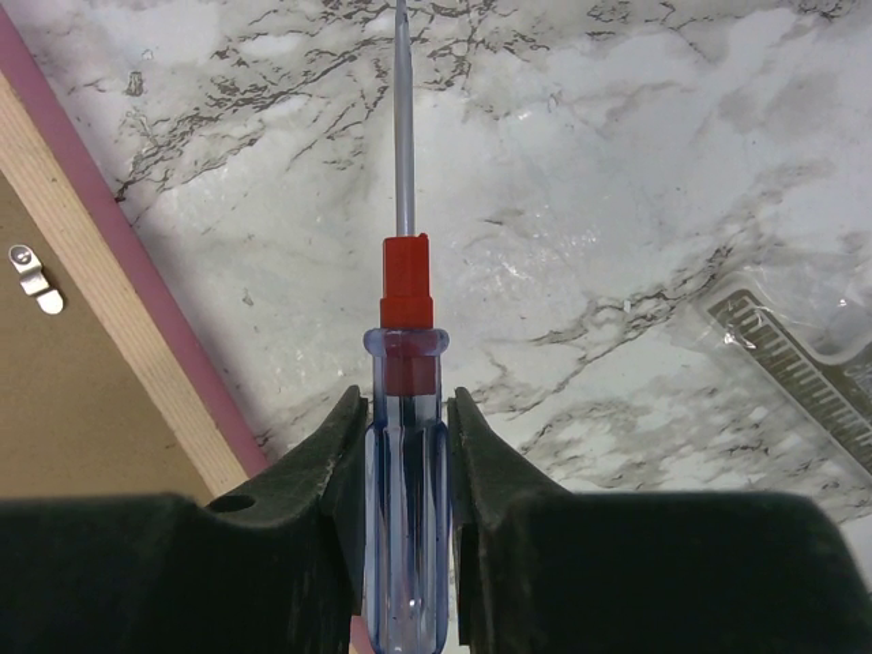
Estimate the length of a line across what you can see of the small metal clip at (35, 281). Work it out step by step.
Real span ≈ 2.4 cm
Opposite edges: (14, 245), (55, 314)
Apparent span = √((55 - 14)² + (314 - 245)²) = 80 px
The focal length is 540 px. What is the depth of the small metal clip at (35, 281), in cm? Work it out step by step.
Distance = focal length · real span / apparent span = 540 · 2.4 / 80 = 16.2 cm
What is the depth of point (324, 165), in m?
0.177
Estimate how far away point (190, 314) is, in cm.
18.8
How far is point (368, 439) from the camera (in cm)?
10.2
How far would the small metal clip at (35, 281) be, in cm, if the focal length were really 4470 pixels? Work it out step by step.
Distance = focal length · real span / apparent span = 4470 · 2.4 / 80 = 134.1 cm
